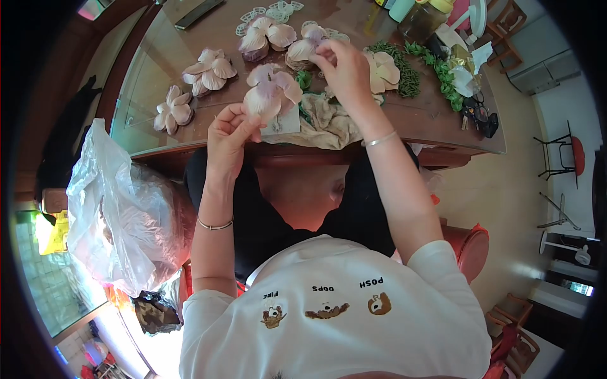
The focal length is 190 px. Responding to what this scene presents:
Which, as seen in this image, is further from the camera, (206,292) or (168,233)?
(168,233)

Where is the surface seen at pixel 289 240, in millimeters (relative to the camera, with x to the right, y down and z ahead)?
(-54, 115, 471)

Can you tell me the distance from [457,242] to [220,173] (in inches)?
33.48

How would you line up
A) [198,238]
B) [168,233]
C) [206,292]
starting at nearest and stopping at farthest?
[206,292], [198,238], [168,233]

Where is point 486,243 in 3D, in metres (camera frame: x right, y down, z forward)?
(0.751, 0.211, 0.559)

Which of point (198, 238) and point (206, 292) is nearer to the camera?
point (206, 292)

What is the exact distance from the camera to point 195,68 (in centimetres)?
26.7

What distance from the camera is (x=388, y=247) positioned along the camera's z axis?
13.75 inches

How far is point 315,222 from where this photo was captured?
34.54 inches

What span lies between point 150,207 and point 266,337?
298mm

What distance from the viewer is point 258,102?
231 mm

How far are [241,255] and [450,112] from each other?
638 mm

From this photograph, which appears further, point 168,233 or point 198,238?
point 168,233

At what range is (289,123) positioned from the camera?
0.33 metres

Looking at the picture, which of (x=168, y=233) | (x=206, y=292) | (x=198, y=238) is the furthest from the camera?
(x=168, y=233)

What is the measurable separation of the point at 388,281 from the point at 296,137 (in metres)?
0.28

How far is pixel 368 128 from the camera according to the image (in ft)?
0.87

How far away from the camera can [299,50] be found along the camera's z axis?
0.28 meters

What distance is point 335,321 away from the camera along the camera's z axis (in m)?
0.17

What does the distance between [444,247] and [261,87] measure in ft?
1.09

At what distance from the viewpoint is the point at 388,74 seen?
0.33 meters

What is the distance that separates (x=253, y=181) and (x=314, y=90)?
254mm

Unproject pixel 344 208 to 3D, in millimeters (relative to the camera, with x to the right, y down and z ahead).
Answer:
(81, 37, 478)
